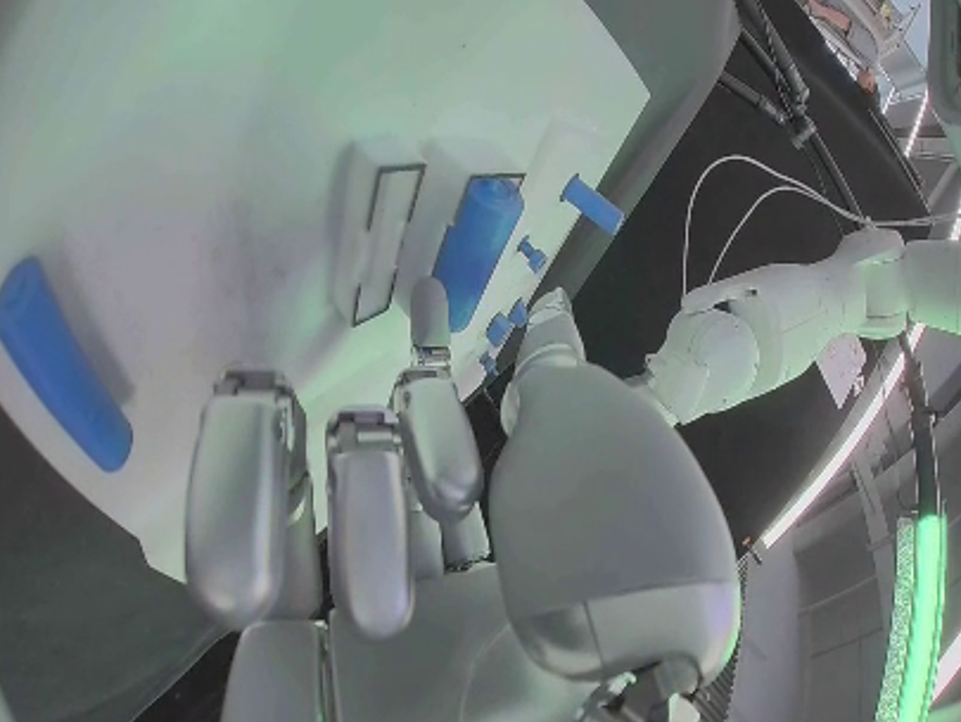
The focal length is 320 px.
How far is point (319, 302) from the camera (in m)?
0.11
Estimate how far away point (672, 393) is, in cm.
29.3
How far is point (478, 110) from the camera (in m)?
0.10
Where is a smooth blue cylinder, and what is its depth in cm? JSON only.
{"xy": [492, 207], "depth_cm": 10.8}
